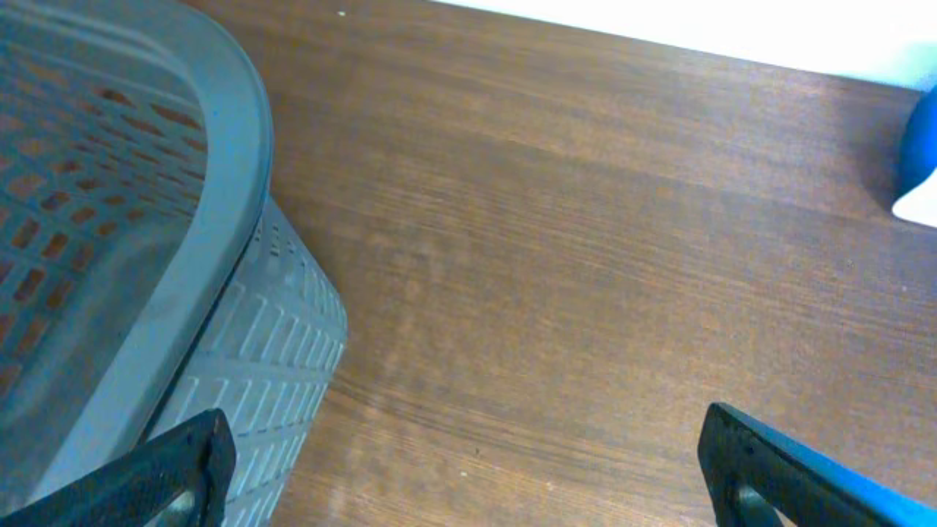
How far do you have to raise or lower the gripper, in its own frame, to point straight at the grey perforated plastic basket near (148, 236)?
Down: 0.086 meters.
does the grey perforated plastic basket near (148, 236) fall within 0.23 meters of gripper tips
No.
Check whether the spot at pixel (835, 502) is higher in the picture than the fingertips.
No.
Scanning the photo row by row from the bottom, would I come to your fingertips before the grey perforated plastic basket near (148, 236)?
Yes.
